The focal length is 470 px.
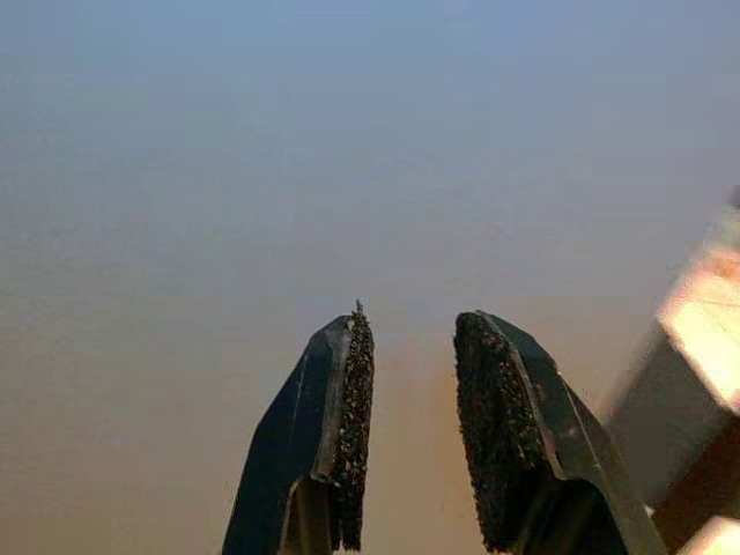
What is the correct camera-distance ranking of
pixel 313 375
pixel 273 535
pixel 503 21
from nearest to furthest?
pixel 273 535
pixel 313 375
pixel 503 21

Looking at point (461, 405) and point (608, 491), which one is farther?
point (461, 405)

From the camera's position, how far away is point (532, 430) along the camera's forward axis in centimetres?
7.1

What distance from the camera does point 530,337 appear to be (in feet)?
0.29

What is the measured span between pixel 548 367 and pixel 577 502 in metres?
0.02

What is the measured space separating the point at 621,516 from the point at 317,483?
0.137 ft

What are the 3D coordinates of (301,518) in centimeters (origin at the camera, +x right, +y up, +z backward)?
(-1.0, -3.5, -6.6)

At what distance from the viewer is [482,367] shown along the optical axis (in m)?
0.09

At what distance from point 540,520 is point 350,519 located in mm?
29

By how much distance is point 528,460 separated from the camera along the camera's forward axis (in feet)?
0.22

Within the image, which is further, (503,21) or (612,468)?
(503,21)

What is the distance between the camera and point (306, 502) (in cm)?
6.7

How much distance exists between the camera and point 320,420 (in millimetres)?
74

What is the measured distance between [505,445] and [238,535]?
0.04 meters

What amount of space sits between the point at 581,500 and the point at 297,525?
0.132 ft

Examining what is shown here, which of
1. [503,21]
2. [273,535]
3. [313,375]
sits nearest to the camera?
[273,535]

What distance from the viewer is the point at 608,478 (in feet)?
0.22

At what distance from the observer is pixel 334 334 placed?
9.2 cm

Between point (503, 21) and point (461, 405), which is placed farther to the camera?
point (503, 21)

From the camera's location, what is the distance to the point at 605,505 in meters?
0.06

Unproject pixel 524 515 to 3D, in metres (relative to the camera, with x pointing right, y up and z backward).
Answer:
(0.024, -0.038, -0.071)

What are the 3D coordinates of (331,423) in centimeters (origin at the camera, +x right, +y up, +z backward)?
(-0.6, -2.4, -7.3)

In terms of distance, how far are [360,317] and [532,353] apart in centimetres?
3.6
